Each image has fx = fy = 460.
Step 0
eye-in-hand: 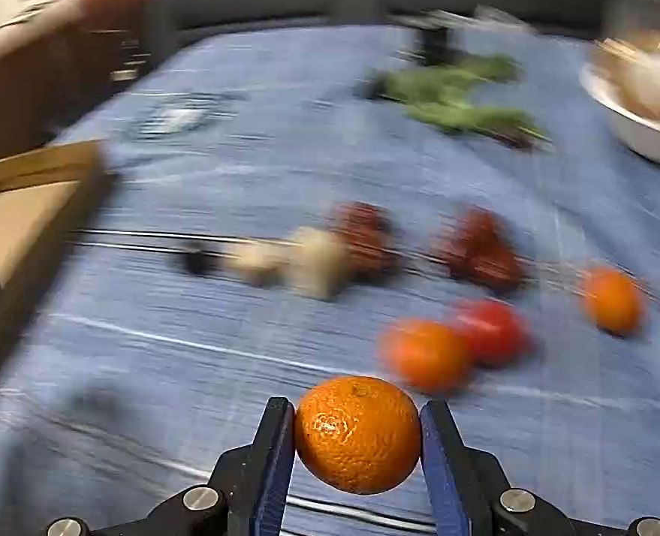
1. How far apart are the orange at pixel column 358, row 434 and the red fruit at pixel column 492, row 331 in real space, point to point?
116 millimeters
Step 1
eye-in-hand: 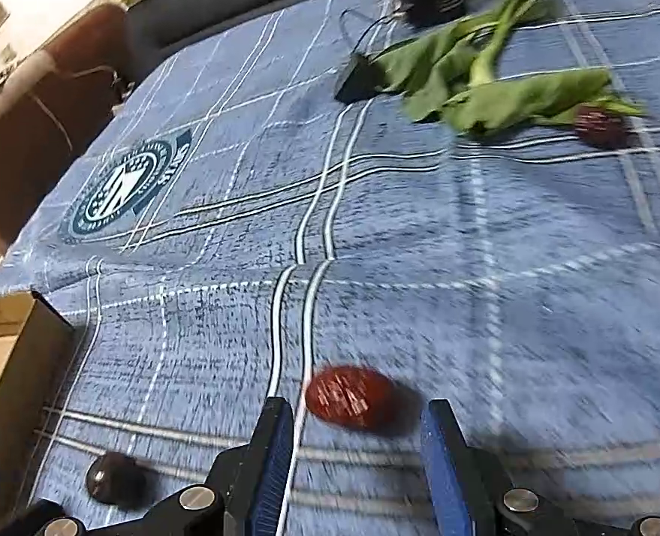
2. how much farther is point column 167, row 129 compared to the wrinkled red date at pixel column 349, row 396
286 millimeters
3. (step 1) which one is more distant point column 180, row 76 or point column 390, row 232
Point column 180, row 76
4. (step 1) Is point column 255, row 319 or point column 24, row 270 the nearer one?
Point column 255, row 319
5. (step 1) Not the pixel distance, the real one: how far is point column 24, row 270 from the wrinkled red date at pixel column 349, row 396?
356 millimeters
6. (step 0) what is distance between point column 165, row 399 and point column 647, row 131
380 millimeters
